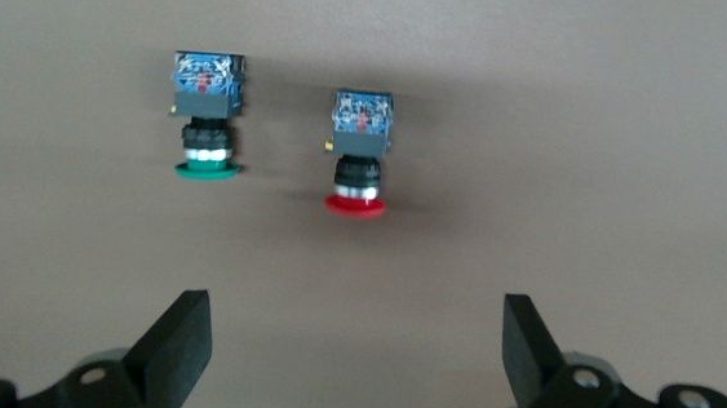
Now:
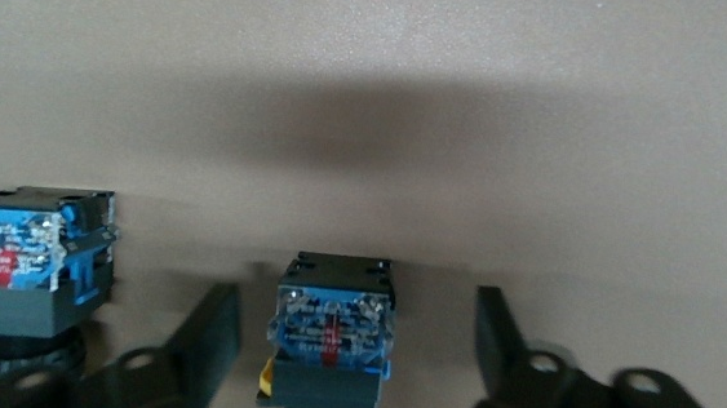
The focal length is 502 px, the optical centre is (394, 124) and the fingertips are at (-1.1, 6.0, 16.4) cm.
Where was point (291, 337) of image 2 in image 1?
[342, 118]
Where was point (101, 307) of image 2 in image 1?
[235, 118]
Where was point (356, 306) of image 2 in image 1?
[374, 103]
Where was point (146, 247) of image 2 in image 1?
[260, 85]
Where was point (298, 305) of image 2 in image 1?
[347, 102]
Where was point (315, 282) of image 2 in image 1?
[354, 90]
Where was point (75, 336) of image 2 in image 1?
[227, 128]
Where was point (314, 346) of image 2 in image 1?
[354, 122]
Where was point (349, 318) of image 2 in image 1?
[371, 108]
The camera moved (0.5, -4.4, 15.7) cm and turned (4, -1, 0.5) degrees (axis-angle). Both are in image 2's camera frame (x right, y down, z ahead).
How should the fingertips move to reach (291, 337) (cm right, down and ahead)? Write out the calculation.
In image 1: (342, 118)
Lens distortion: small
With the camera's turn undone = (342, 118) rotated by (-4, 1, -0.5) degrees = (351, 153)
Parallax in y = 153 − 337 = -184 px
Pixels from centre = 153 − 124 = 29 px
Depth = (focal length × move down − pixels from centre × move ahead) ÷ parallax = (502 × (-4.4) − 29 × 15.7) ÷ (-184) = (-2208.8 − 455.3) ÷ (-184) = -2664.1 ÷ (-184) = 14.5 cm
Right of the camera = (x − centre x) × depth ÷ focal length = (291 − 394) × 14.5 ÷ 502 = -3.0 cm
Down from the camera = (y − centre y) × depth ÷ focal length = (337 − 124) × 14.5 ÷ 502 = 6.2 cm
From the fingertips = (right, down, depth) − fingertips = (-3.0, 6.2, 14.5) − (-1.1, 6.0, 16.4) = (-1.9, 0.2, -1.9) cm
If I closed now, would that point be between the fingertips? yes
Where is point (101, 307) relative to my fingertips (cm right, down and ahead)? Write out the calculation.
In image 1: (235, 118)
Lens distortion: small
With the camera's turn undone = (235, 118) rotated by (-4, 1, -0.5) degrees = (244, 154)
Parallax in y = 154 − 307 = -153 px
Pixels from centre = 154 − 124 = 30 px
Depth = (focal length × move down − pixels from centre × move ahead) ÷ parallax = (502 × (-4.4) − 30 × 15.7) ÷ (-153) = (-2208.8 − 471) ÷ (-153) = -2679.8 ÷ (-153) = 17.5 cm
Right of the camera ≈ -10.4 cm
Down from the camera ≈ 6.5 cm
From the fingertips = (right, down, depth) − fingertips = (-10.4, 6.5, 17.5) − (-1.1, 6.0, 16.4) = (-9.3, 0.5, 1.1) cm
If I closed now, would that point be between the fingertips? no
